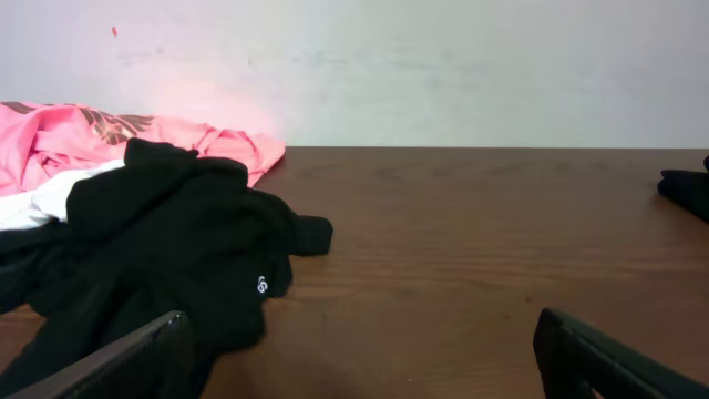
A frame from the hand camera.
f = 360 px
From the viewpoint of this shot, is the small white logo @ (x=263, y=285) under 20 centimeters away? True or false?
false
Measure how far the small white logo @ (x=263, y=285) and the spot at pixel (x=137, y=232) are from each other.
10.3 centimeters
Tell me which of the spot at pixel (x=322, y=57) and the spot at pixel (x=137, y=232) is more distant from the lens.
the spot at pixel (x=322, y=57)
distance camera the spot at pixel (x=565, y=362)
8.1 centimeters
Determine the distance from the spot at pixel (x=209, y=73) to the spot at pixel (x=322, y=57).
17.1 centimeters
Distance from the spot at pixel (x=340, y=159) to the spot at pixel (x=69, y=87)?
40.4 centimeters
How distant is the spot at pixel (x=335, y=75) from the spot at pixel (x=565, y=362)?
54.6 centimeters
